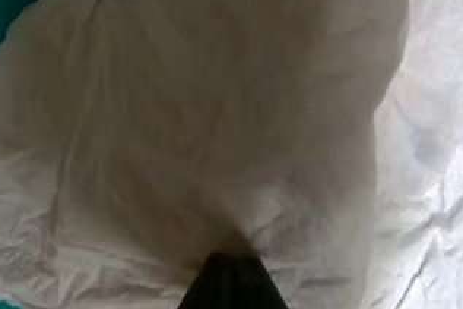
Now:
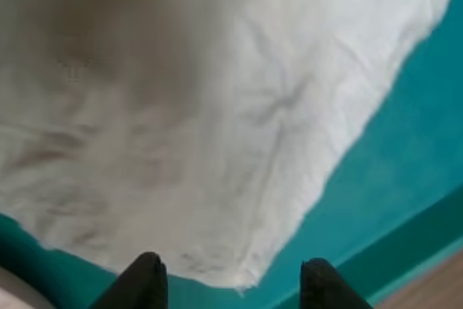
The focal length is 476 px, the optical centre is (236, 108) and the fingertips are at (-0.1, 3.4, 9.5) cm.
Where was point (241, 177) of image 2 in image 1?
[369, 305]
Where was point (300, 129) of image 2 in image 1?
[455, 251]
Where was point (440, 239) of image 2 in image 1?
out of view
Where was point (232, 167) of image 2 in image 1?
[361, 293]
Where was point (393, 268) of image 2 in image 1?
out of view
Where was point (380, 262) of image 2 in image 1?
out of view
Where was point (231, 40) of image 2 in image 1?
[388, 146]
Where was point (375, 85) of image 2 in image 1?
out of view
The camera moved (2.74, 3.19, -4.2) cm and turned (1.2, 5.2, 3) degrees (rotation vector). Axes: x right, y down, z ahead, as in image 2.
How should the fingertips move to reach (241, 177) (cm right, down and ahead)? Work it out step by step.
Same point in image 1: (369, 305)
Lens distortion: small
Without the rotation = (369, 305) rotated by (-1.2, -5.2, -3) degrees = (335, 306)
Parallax in y = 306 − 177 = 129 px
Pixels from centre = 306 − 108 = 198 px
Depth = (focal length × move down − pixels from centre × move ahead) ÷ parallax = (476 × 3.19 − 198 × (-4.2)) ÷ 129 = (1518.44 − (-831.6)) ÷ 129 = 2350.04 ÷ 129 = 18.2 cm
Right of the camera = (x − centre x) × depth ÷ focal length = (241 − 236) × 18.2 ÷ 476 = 0.2 cm
Down from the camera = (y − centre y) × depth ÷ focal length = (177 − 108) × 18.2 ÷ 476 = 2.6 cm
Offset = (right, down, depth) − fingertips = (0.2, 2.6, 18.2) − (-0.1, 3.4, 9.5) = (0.3, -0.8, 8.7) cm
Between the fingers? no
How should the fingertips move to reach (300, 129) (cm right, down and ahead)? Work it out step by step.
Same point in image 1: (455, 251)
Lens distortion: small
Without the rotation = (455, 251) rotated by (-1.2, -5.2, -3) degrees = (413, 246)
Parallax in y = 246 − 129 = 117 px
Pixels from centre = 246 − 108 = 138 px
Depth = (focal length × move down − pixels from centre × move ahead) ÷ parallax = (476 × 3.19 − 138 × (-4.2)) ÷ 117 = (1518.44 − (-579.6)) ÷ 117 = 2098.04 ÷ 117 = 17.9 cm
Right of the camera = (x − centre x) × depth ÷ focal length = (300 − 236) × 17.9 ÷ 476 = 2.4 cm
Down from the camera = (y − centre y) × depth ÷ focal length = (129 − 108) × 17.9 ÷ 476 = 0.8 cm
Offset = (right, down, depth) − fingertips = (2.4, 0.8, 17.9) − (-0.1, 3.4, 9.5) = (2.5, -2.6, 8.4) cm
Between the fingers? no
